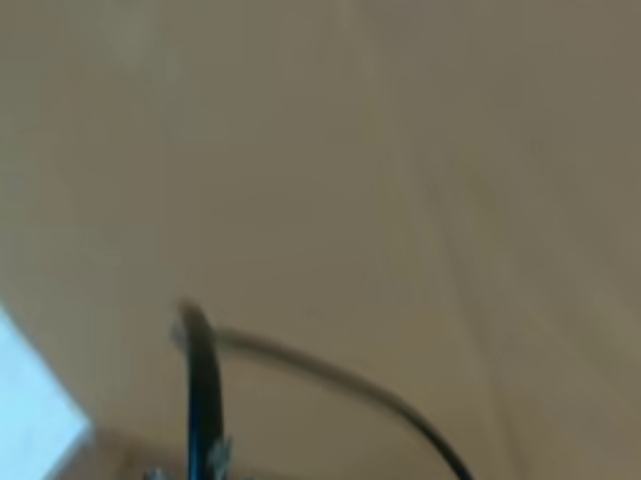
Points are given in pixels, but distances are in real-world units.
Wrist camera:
Between the point at (466, 425) and the point at (539, 441), the distance is 0.039 m.
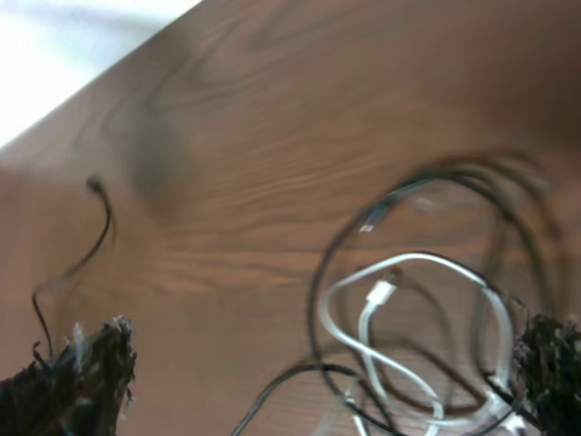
Between the point at (257, 336) and the point at (373, 403), the distance is 0.115 m.
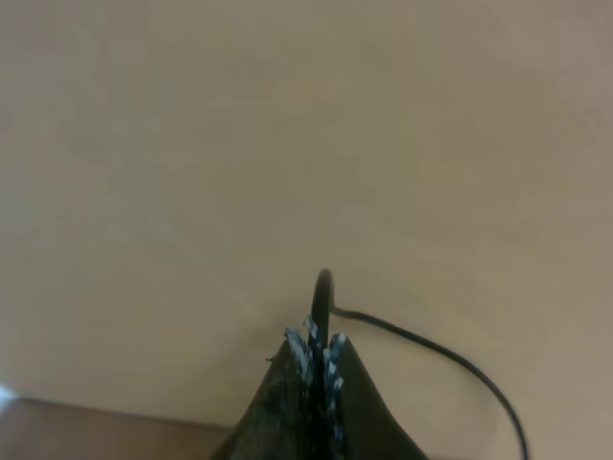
Between the point at (348, 84) and the point at (113, 258), the distance is 0.210 m.
